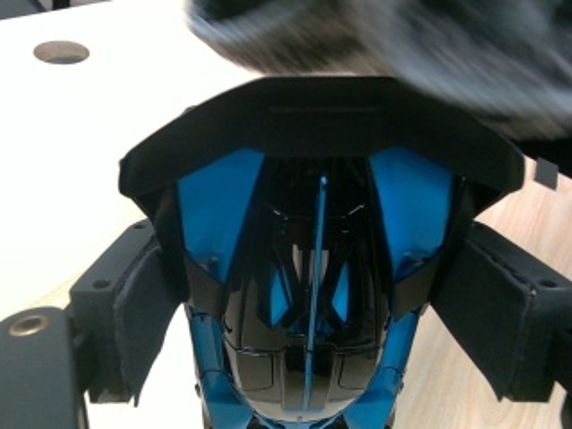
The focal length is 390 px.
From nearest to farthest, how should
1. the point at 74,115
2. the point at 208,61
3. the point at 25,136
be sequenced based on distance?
the point at 25,136 → the point at 74,115 → the point at 208,61

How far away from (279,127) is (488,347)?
5.3 centimetres

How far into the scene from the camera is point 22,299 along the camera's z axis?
0.196 metres

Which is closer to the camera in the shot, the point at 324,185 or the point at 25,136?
the point at 324,185

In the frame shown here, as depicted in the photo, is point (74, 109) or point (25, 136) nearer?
point (25, 136)

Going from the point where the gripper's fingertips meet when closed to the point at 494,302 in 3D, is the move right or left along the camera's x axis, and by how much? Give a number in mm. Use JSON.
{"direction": "right", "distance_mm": 33}

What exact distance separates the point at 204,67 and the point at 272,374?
0.372m

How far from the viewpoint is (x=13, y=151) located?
0.263 meters

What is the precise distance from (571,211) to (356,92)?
0.391 metres

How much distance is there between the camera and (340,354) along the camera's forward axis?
3.29 inches

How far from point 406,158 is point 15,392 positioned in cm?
7.2

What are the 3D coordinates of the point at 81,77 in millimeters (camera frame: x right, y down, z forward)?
(-185, -123, 339)

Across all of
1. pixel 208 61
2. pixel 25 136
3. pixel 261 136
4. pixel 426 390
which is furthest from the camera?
pixel 208 61

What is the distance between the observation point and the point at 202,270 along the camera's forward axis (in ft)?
0.261

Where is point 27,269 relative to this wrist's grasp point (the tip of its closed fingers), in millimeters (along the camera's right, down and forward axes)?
(-148, 23, 94)

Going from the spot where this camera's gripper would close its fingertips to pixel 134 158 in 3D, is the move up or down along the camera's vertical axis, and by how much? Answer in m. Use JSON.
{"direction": "up", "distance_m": 0.018}

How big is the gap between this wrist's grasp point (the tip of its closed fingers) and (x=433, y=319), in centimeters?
16.9

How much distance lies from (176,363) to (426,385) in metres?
0.135

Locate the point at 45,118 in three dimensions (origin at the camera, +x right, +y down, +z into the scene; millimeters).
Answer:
(-188, -75, 293)

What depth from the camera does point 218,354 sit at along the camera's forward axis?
3.50 inches

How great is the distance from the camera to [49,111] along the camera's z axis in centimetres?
29.9

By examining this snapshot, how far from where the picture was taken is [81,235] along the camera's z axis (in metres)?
0.230

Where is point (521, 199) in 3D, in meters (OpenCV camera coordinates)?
(0.212, -0.014, 0.359)

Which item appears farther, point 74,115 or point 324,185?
point 74,115

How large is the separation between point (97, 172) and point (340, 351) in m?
0.241

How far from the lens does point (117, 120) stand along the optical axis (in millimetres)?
310

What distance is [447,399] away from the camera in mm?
213
